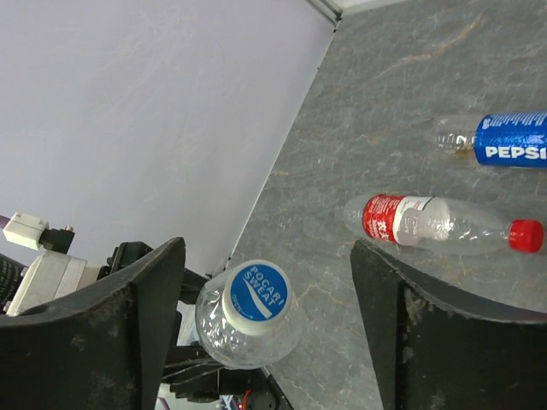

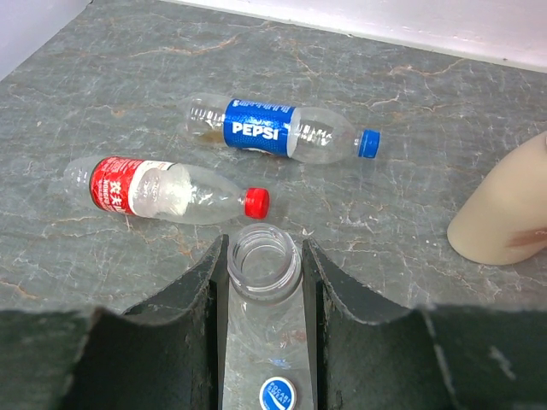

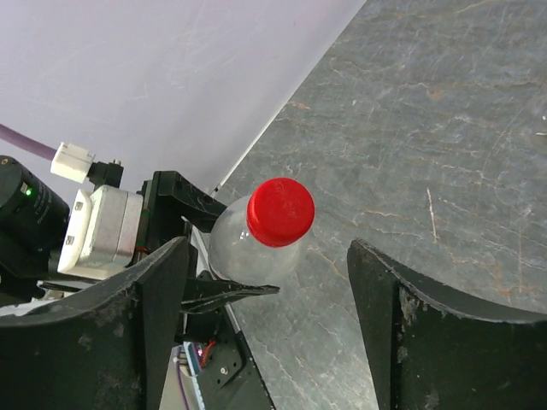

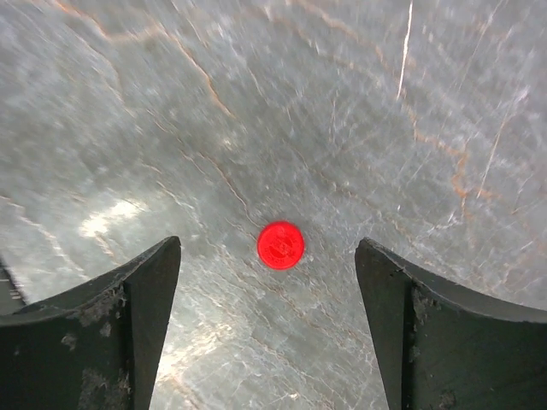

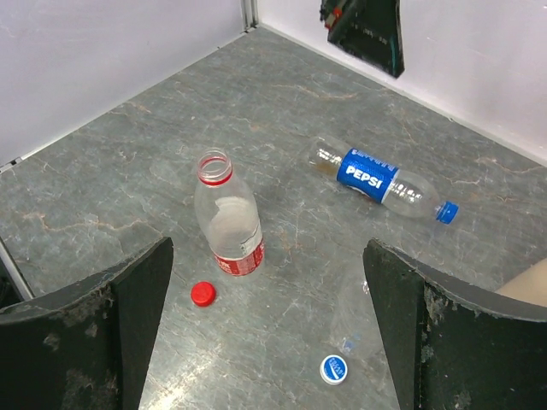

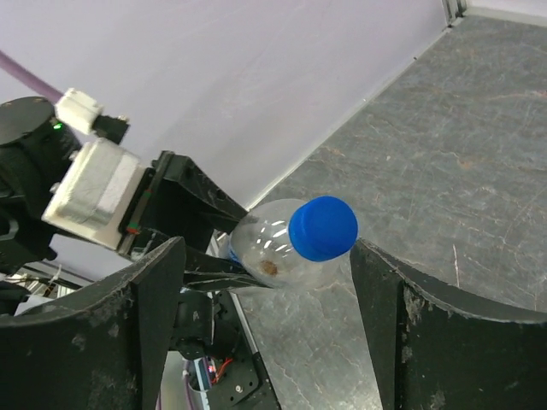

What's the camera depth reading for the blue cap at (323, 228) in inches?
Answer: 6.2 inches
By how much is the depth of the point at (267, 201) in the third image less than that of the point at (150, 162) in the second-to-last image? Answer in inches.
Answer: 17.0 inches
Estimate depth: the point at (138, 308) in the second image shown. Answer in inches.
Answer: 3.0 inches
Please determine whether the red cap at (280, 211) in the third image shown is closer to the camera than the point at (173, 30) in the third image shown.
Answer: yes
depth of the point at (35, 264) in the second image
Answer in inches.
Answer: 14.9 inches
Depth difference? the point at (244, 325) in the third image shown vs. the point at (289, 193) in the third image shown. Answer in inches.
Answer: 14.0 inches
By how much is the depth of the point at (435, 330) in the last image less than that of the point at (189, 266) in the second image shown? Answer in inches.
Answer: 11.1 inches
